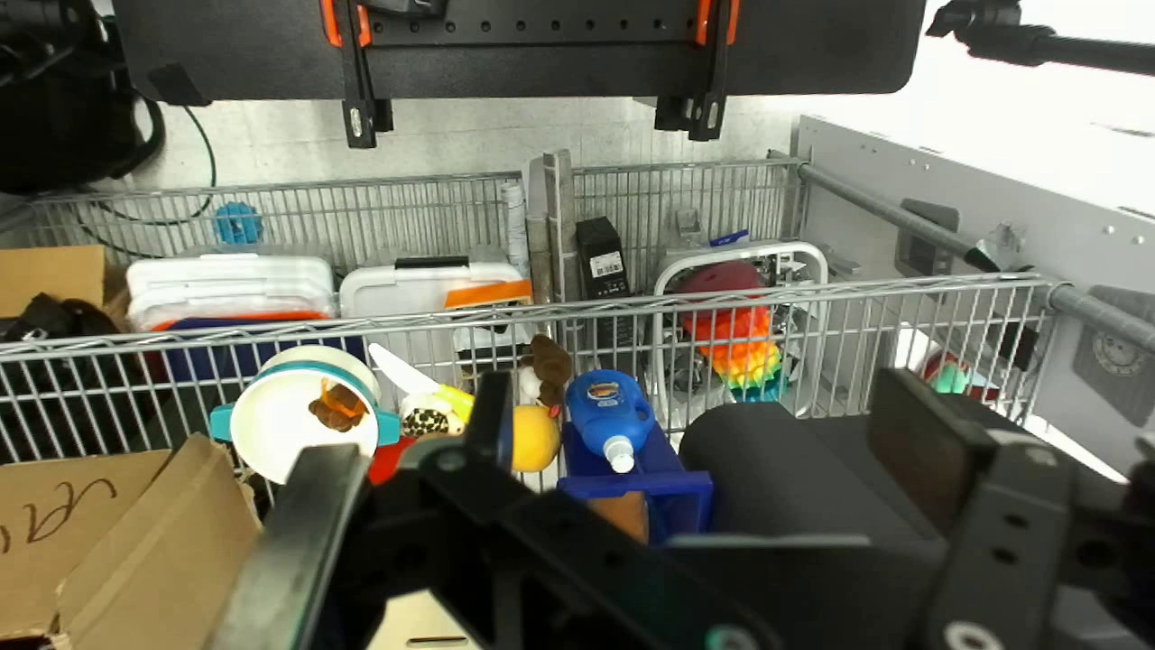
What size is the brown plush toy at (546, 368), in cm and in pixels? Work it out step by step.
Real span ≈ 6.0 cm
Edges: (532, 403), (557, 343)
Span in pixels = √((557 - 532)² + (403 - 343)²) = 65 px
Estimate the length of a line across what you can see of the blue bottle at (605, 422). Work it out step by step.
Real span ≈ 7.0 cm
Edges: (581, 436), (646, 400)
Span in pixels = √((646 - 581)² + (436 - 400)²) = 74 px
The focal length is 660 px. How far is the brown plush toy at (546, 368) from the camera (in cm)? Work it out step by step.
Distance from the camera = focal length · real span / span in pixels = 660 · 6.0 / 65 = 60.9 cm
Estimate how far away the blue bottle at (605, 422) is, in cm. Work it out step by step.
Distance from the camera = focal length · real span / span in pixels = 660 · 7.0 / 74 = 62.4 cm
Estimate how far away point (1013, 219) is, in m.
0.736
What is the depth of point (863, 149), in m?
1.051
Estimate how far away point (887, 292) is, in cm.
66.9
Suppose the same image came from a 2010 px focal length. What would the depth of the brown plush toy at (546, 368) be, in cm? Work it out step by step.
Distance from the camera = focal length · real span / span in pixels = 2010 · 6.0 / 65 = 185.5 cm
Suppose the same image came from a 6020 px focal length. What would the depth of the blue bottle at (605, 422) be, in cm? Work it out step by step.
Distance from the camera = focal length · real span / span in pixels = 6020 · 7.0 / 74 = 569.5 cm
